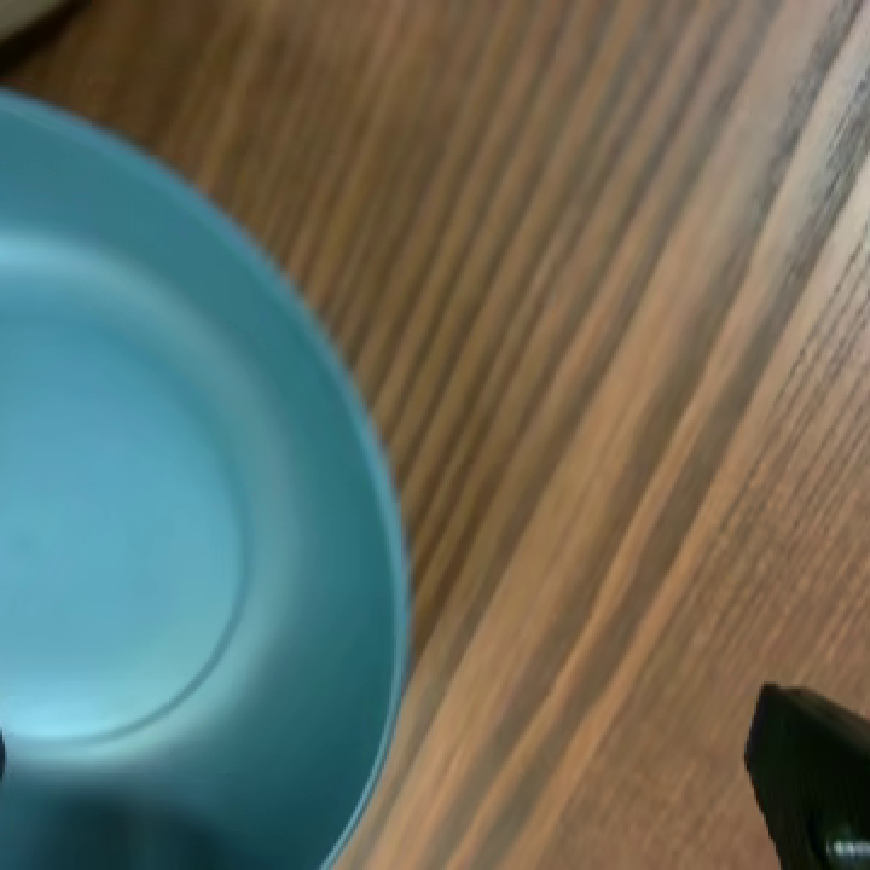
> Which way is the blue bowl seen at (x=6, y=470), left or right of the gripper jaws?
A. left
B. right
A
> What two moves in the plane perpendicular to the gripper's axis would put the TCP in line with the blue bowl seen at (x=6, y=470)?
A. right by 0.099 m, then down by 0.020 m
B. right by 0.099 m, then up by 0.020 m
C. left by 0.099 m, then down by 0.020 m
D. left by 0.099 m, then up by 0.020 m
C
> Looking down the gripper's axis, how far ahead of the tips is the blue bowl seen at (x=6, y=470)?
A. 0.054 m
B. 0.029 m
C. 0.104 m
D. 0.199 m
C
